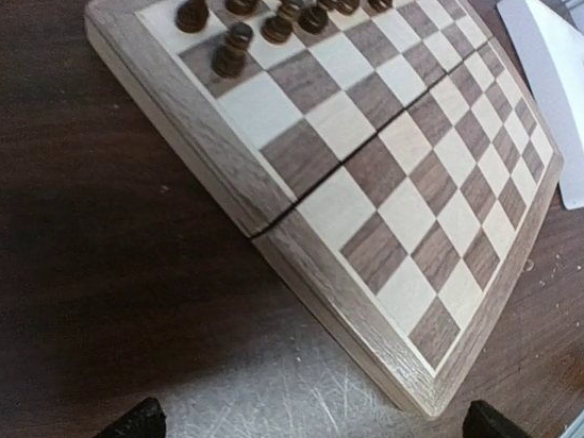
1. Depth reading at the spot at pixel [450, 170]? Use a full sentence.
Along the camera's viewing axis, the spot at pixel [450, 170] is 0.202 m out.
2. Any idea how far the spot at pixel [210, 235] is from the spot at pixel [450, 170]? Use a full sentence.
Measured point to point, the spot at pixel [210, 235] and the spot at pixel [450, 170] are 0.144 m apart.
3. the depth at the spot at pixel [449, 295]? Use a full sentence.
By my estimate, the spot at pixel [449, 295] is 0.185 m from the camera.
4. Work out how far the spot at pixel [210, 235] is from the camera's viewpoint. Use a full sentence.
The estimated depth of the spot at pixel [210, 235] from the camera is 0.166 m.
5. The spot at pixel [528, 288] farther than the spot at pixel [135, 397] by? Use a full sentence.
Subtracting the depth of the spot at pixel [135, 397] from that of the spot at pixel [528, 288] gives 0.121 m.
